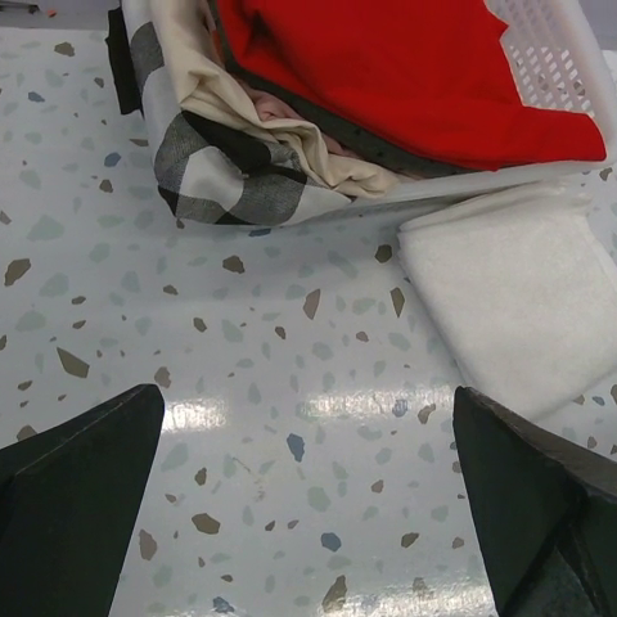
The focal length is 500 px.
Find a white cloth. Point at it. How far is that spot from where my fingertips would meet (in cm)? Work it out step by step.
Where the fingertips would meet: at (305, 395), depth: about 14.8 cm
White cloth: at (537, 315), depth: about 41.3 cm
Ahead = object depth - fingertip depth = 41.3 - 14.8 = 26.5 cm
Right of the fingertips: about 17.7 cm
Down from the fingertips: about -2.2 cm
Straight-line distance = sqrt(ahead^2 + right^2 + down^2) = sqrt(26.5^2 + 17.7^2 + (-2.2)^2) = 31.9 cm
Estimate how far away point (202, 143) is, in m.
0.273
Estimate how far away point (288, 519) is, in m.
0.371
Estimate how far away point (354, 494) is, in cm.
38.2
